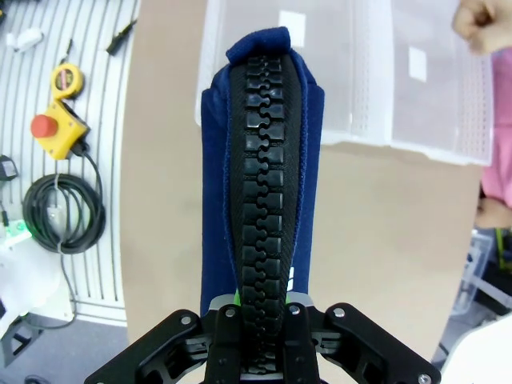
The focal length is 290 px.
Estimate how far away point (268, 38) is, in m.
0.101
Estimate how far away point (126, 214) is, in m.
0.353
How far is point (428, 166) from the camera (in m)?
0.405
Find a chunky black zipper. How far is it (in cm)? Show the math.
Location: (266, 86)
Opposite edges: (230, 214), (295, 214)
Size in the image = 295 − 230 = 65 px
True size ≈ 2.1 cm
Depth = focal length × true size ÷ size in the image = 290 × 2.1 ÷ 65 = 9.4 cm
